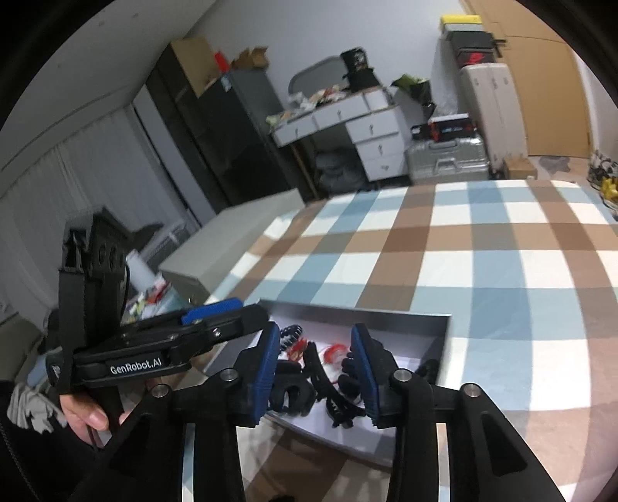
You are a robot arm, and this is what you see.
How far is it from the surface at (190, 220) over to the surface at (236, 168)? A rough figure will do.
1.4 m

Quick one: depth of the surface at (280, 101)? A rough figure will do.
1.9 m

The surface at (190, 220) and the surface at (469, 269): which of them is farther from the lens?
The surface at (190, 220)

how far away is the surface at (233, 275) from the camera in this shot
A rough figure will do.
0.5 m

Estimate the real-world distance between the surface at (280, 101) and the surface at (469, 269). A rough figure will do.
2.3 m

